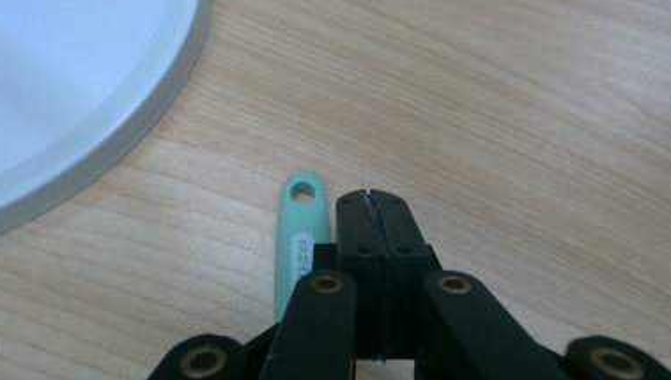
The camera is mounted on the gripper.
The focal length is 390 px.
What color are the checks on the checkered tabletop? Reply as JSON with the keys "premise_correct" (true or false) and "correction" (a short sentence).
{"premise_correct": false, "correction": "The tabletop is not checkered; it has a light wood-grain surface."}

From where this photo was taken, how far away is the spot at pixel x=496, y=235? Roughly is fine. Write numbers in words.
thirteen centimetres

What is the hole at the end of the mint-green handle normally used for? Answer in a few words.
Hanging it up

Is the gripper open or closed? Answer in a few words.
Closed, with its fingers together

